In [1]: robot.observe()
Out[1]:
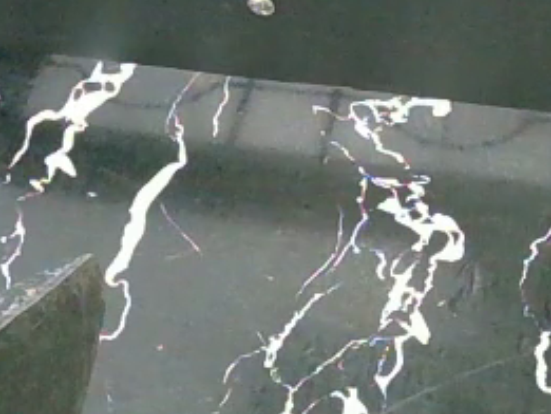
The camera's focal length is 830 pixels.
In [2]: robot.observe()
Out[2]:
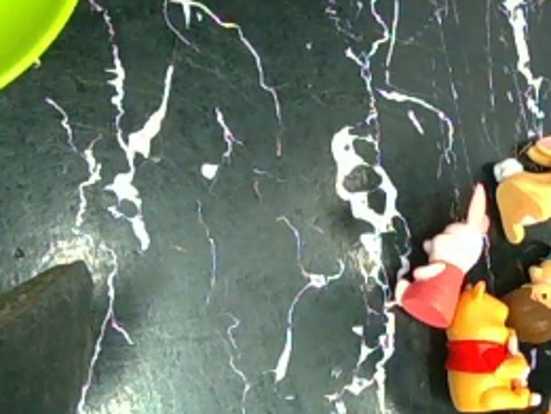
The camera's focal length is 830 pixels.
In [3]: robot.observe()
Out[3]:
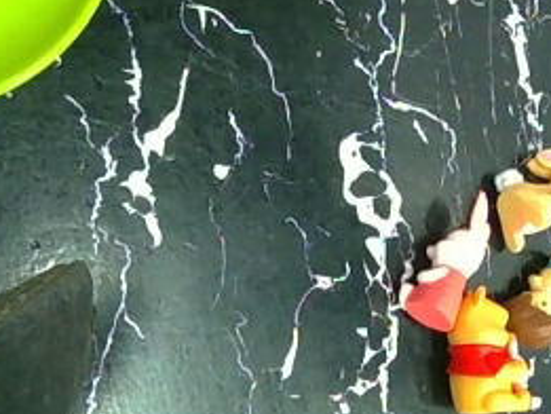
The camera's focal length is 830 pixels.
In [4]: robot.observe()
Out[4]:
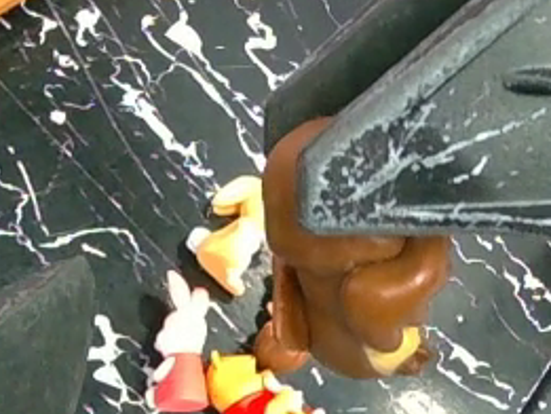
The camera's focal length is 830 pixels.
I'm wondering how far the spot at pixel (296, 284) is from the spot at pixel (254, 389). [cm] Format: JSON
{"estimate_cm": 20.7}
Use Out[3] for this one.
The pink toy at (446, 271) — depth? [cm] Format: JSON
{"estimate_cm": 31.7}
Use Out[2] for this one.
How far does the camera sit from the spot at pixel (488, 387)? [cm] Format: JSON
{"estimate_cm": 30.6}
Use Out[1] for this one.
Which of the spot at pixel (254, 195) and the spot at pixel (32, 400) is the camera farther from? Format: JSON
{"estimate": "spot at pixel (254, 195)"}
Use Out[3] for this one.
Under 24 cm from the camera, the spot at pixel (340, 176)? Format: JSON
{"estimate": false}
